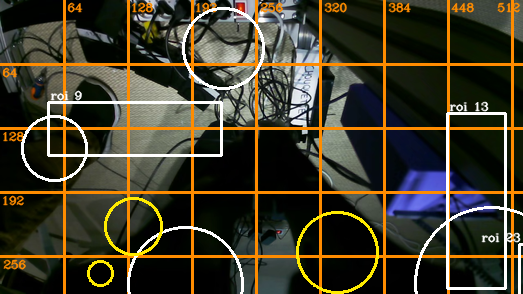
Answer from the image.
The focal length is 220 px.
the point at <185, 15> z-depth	47cm
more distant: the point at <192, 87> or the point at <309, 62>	the point at <192, 87>
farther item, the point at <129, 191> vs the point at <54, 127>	the point at <129, 191>
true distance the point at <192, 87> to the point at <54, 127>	50cm
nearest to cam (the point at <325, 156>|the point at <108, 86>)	the point at <108, 86>
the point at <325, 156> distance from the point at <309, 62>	39cm
